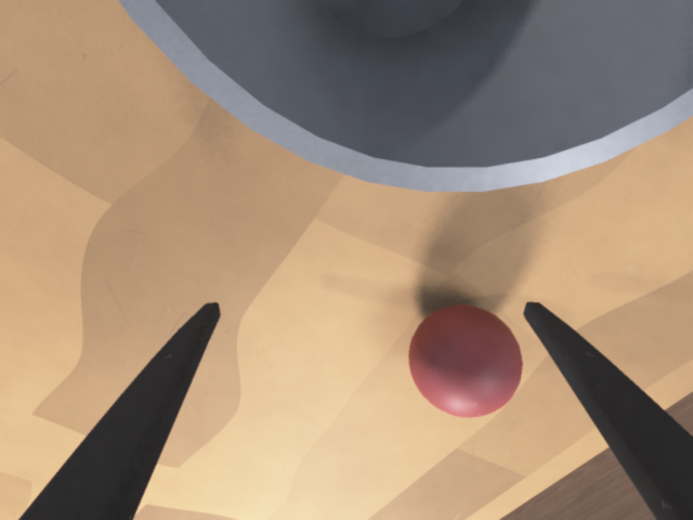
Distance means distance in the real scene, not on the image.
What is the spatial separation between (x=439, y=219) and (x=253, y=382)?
10.8 centimetres

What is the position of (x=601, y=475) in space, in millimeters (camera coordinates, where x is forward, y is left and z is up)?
(1473, -953, -803)

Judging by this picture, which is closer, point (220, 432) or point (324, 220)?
point (324, 220)

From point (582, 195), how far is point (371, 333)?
0.302 feet

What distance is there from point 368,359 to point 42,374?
0.141m

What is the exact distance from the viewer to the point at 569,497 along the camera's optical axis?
1.545 metres

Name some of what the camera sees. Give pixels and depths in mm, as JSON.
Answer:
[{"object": "ball", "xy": [465, 361], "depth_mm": 126}]

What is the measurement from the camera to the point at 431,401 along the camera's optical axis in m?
0.137

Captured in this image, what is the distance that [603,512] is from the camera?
1609mm

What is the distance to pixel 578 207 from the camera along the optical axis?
137 mm

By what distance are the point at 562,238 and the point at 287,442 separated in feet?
0.514

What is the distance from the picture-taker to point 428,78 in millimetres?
75

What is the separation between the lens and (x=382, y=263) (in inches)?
5.77

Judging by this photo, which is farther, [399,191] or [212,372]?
[212,372]

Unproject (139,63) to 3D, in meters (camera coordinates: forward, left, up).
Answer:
(0.111, 0.059, 0.055)

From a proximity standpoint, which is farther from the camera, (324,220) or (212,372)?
(212,372)

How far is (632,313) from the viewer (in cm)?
16.2

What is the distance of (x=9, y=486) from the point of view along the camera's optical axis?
21.0 centimetres
